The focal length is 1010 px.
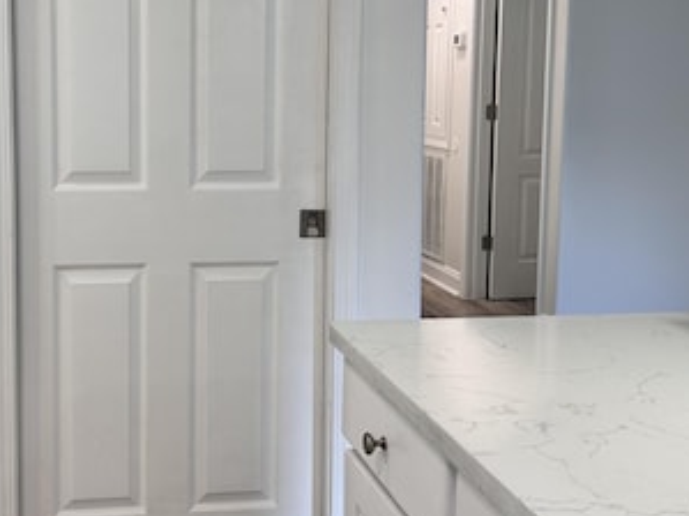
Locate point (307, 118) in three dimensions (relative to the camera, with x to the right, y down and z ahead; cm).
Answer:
(-9, -33, 239)

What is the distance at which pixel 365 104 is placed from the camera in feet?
7.80

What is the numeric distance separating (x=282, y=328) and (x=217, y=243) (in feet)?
0.88

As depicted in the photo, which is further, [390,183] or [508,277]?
[508,277]

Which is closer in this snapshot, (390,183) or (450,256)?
(390,183)

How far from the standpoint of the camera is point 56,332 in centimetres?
232

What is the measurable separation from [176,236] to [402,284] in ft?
1.85

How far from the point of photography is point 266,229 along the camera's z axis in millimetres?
2419

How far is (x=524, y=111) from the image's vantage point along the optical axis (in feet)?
19.1

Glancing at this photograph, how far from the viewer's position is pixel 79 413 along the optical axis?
7.78ft

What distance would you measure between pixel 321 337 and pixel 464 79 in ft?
12.3

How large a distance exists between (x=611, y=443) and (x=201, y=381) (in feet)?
4.72

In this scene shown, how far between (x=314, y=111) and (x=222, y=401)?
739 mm

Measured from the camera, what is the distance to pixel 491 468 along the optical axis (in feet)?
3.53

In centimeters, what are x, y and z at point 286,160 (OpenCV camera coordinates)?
(-14, -24, 240)

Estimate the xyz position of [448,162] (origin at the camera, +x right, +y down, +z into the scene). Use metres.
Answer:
(0.62, -0.59, 6.28)

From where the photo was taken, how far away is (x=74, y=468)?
2393 mm

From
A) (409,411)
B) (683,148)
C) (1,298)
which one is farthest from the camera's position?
(683,148)

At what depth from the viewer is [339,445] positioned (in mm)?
2513

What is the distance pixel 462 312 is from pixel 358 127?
349 cm

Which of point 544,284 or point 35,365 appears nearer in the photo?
point 35,365

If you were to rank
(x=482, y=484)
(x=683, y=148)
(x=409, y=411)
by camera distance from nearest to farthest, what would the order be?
1. (x=482, y=484)
2. (x=409, y=411)
3. (x=683, y=148)

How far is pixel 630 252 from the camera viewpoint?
4.60 m
